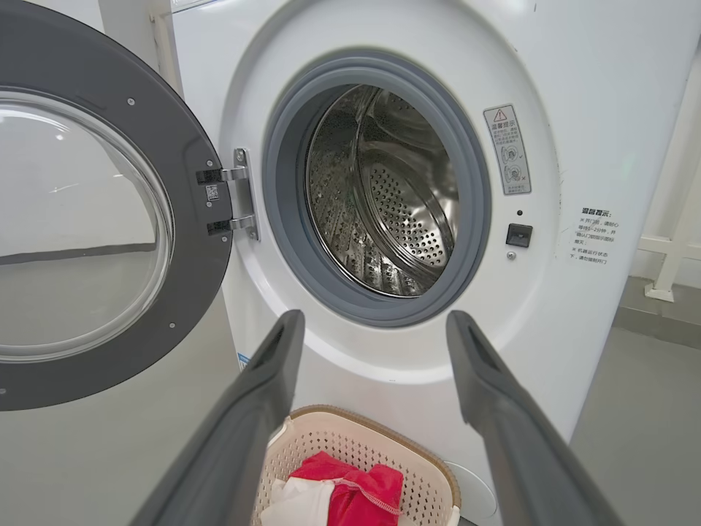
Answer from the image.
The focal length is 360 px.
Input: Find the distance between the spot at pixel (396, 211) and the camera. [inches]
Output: I'd say 32.1 inches.
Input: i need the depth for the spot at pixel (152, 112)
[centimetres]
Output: Looks like 45.6 centimetres.
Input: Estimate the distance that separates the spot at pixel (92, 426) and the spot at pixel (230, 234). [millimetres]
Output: ~553 millimetres
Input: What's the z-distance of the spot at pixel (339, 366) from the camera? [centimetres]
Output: Close to 54.0 centimetres.
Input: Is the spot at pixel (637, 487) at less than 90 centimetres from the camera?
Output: yes
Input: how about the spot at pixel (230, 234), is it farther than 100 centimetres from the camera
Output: no
